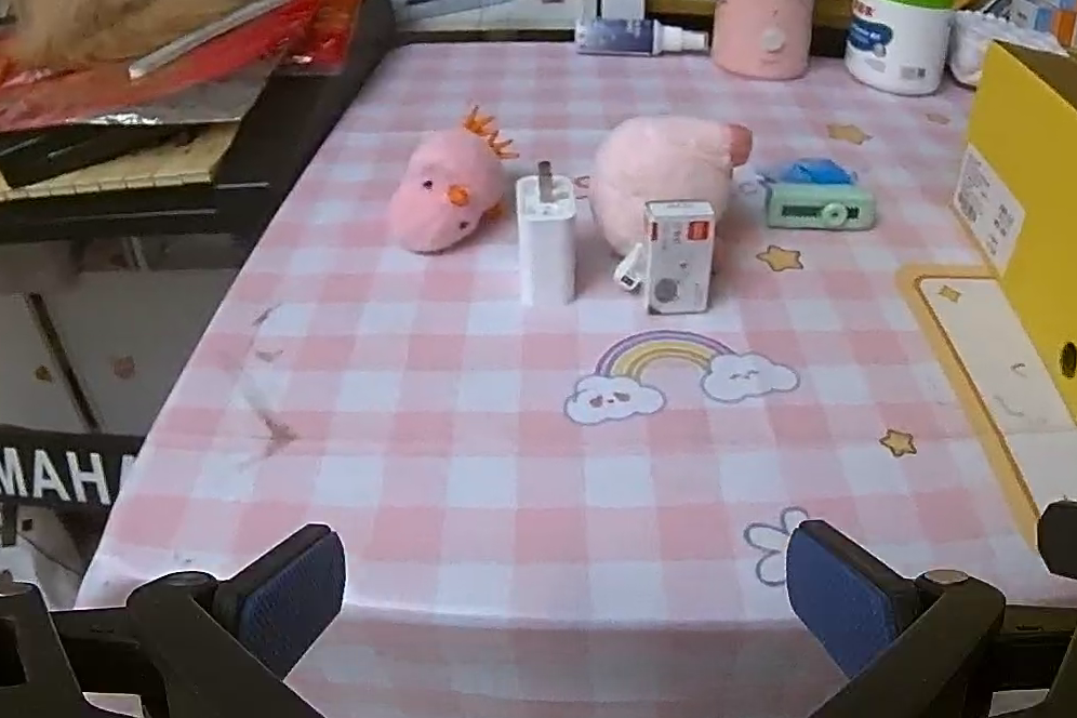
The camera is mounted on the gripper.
Sweeping the white jar closer to the white charger: fingers go on which side of the white jar, right or left, in the camera view?
right

On a mirror-reversed display of this view, which side of the small pink chick plush at (448, 195) would the white jar show up on, right or left?
left

Is more or less of the green gadget found on the photo's left half than on its right half?
less

If the robot grabbed the green gadget when it meant to grab the white charger, did it err to the left or right?
right

Would a stick that only spans the distance from the camera to the white charger be long enough to touch the spray bottle at (637, 35) from the camera?
no

